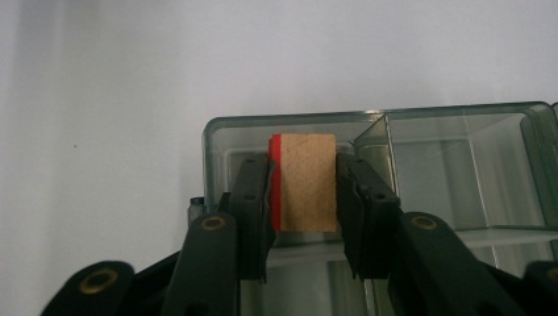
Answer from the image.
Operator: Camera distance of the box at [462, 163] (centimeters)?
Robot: Roughly 14.4 cm from the viewpoint.
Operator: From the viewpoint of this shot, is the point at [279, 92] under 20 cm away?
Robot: Yes
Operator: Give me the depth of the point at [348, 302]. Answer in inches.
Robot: It's roughly 5.0 in from the lens.
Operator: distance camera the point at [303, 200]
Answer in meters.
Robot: I'd say 0.086 m.
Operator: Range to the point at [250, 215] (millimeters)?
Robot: I'd estimate 70 mm.
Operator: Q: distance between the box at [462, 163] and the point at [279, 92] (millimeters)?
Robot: I get 100 mm.
